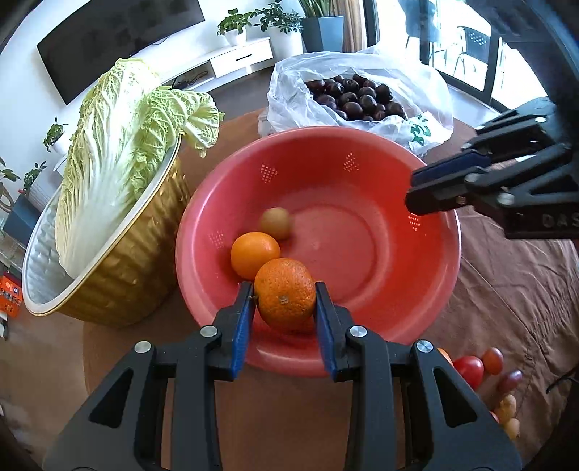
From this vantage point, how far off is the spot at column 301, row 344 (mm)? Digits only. 106
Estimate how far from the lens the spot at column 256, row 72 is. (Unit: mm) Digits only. 1868
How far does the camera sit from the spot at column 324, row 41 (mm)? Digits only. 1430
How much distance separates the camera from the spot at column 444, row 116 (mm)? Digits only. 234
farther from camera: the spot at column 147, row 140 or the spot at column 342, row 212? spot at column 342, row 212
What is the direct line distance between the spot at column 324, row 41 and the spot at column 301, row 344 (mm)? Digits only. 2232
